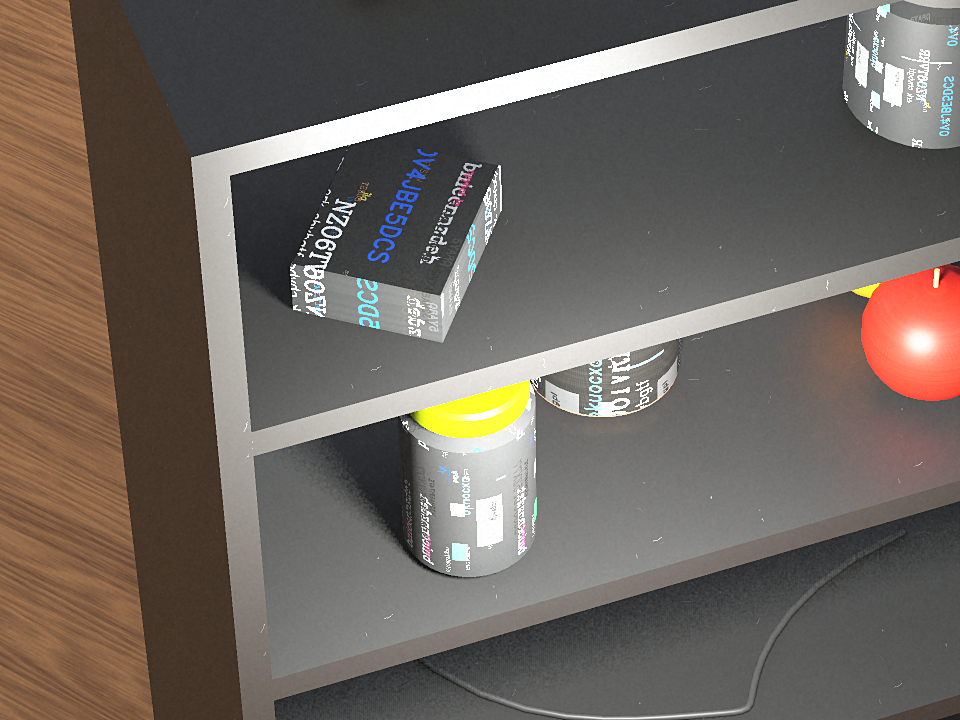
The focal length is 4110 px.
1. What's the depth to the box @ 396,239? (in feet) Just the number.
5.7
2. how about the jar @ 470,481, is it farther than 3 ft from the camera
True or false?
True.
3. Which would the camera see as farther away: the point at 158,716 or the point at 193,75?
point at 158,716
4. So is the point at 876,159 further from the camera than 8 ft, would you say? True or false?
False.
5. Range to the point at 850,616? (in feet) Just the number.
6.7
